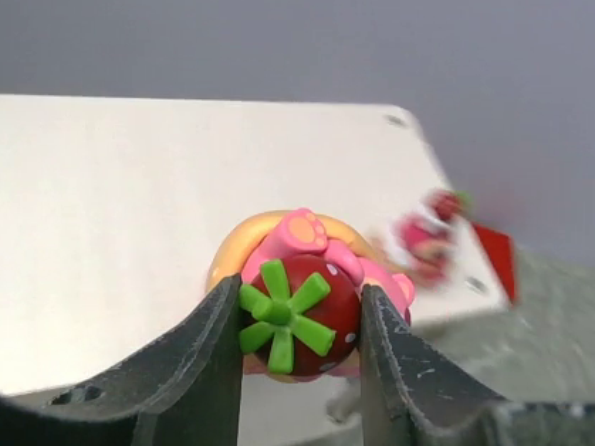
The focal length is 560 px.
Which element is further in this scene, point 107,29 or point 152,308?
point 107,29

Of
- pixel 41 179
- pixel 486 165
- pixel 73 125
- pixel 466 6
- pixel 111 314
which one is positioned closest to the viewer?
pixel 111 314

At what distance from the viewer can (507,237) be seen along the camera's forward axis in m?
0.911

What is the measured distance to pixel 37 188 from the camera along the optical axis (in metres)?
0.332

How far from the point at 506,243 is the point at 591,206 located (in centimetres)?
14.3

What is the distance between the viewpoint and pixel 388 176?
430mm

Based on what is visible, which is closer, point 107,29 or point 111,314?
point 111,314

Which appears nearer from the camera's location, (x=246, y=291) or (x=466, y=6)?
(x=246, y=291)

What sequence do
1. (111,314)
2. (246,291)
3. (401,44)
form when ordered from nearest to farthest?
1. (246,291)
2. (111,314)
3. (401,44)

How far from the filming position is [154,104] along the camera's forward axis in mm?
401

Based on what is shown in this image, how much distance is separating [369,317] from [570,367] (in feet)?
2.732

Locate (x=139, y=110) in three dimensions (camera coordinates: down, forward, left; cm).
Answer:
(-7.8, 39.3, 10.9)

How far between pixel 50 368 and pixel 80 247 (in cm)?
7.1

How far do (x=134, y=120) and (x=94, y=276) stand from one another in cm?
12.5

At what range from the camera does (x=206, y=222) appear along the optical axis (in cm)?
35.4

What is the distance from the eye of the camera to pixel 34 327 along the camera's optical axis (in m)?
0.285

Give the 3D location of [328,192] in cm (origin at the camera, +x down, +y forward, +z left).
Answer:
(-2.2, 40.2, -2.3)

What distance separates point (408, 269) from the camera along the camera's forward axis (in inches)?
13.60

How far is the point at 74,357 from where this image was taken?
282 mm

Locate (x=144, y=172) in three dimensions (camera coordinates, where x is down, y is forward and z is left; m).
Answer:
(-0.032, 0.362, 0.098)

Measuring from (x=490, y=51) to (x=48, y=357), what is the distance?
570 millimetres

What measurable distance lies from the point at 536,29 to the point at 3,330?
1.959ft

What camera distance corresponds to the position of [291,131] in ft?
1.402
